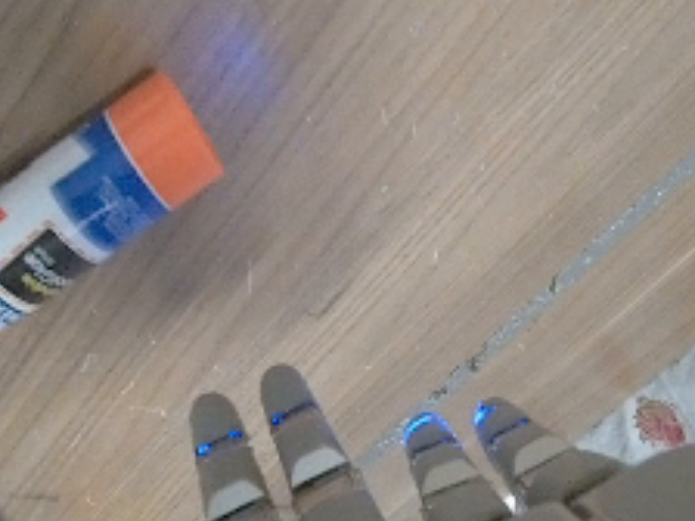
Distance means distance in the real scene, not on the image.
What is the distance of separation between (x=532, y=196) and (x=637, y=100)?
0.173 feet

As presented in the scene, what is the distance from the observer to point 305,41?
0.201m

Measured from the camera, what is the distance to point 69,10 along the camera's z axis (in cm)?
16.6

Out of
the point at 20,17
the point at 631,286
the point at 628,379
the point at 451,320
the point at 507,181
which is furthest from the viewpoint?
the point at 628,379

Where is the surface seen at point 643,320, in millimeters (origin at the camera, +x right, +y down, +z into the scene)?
(202, 40, 472)

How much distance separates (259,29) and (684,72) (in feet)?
0.635

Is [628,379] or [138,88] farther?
[628,379]

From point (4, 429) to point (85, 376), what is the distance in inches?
1.30

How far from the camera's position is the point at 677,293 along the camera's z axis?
1.523 ft

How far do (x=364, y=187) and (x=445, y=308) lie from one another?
10.1 cm

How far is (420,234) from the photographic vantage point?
284 millimetres

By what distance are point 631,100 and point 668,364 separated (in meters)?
0.336

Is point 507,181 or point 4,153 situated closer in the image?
point 4,153

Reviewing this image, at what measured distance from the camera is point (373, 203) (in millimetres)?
257

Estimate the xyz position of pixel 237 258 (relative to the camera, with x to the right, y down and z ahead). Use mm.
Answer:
(-38, 1, 241)

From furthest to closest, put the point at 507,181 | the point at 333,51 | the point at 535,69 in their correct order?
1. the point at 507,181
2. the point at 535,69
3. the point at 333,51

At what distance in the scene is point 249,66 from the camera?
0.197 meters

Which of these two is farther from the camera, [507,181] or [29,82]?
[507,181]

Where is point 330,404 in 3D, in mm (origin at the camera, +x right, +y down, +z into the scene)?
(-8, 67, 340)

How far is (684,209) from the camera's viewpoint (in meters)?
0.383

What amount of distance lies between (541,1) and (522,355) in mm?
221

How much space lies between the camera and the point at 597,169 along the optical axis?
314mm

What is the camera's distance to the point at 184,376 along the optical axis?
0.269 metres
